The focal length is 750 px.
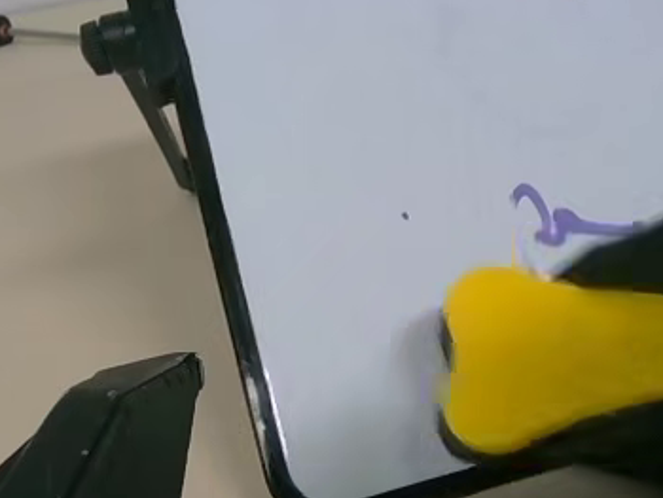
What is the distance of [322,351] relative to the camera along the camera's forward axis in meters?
0.17

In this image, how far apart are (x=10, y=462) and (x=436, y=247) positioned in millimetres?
125

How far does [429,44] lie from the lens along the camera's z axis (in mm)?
200

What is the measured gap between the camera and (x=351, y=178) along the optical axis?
0.19 meters

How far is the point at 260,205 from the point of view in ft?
0.61

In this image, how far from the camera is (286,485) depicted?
162 millimetres

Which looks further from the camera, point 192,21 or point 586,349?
point 192,21

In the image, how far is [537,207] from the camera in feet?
0.60

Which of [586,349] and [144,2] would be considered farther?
[144,2]

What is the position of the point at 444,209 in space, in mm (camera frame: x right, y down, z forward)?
(28, -10, 184)

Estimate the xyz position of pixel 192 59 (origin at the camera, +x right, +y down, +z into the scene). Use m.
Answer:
(-0.035, -0.048, 0.200)

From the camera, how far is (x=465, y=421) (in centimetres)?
14.3

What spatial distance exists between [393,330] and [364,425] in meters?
0.02

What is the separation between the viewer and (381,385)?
0.556ft

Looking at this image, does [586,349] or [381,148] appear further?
[381,148]

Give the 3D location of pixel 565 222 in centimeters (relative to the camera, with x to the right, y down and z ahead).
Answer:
(5.8, -0.6, 18.2)

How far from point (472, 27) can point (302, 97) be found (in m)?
0.05

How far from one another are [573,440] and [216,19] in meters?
0.14

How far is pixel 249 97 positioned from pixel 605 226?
0.312 feet

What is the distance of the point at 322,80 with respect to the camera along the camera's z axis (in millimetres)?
197

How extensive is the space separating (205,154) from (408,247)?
55 mm
